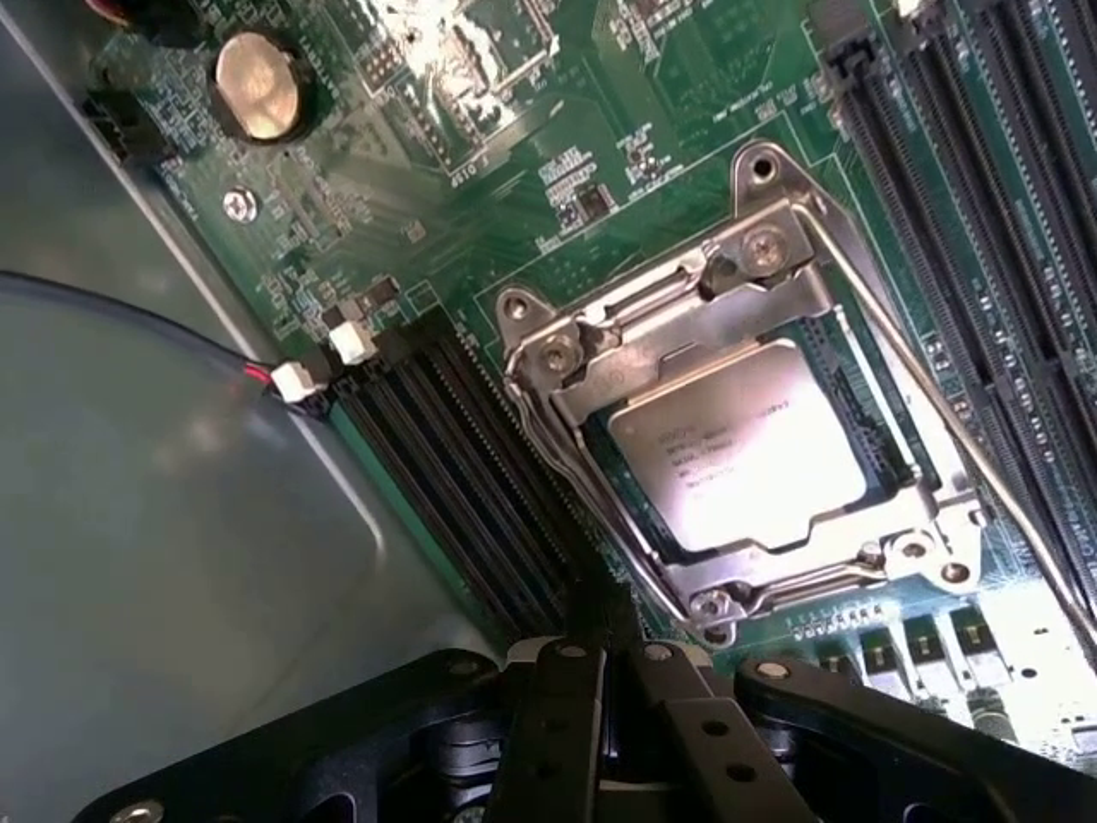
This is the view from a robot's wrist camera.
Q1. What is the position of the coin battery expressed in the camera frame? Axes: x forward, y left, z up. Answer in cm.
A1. (13.8, 5.9, 6.8)

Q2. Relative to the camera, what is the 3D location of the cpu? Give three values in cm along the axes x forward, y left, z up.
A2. (13.8, -3.9, -0.6)

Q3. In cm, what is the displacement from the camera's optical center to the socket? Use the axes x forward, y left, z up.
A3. (14.4, -0.3, 1.4)

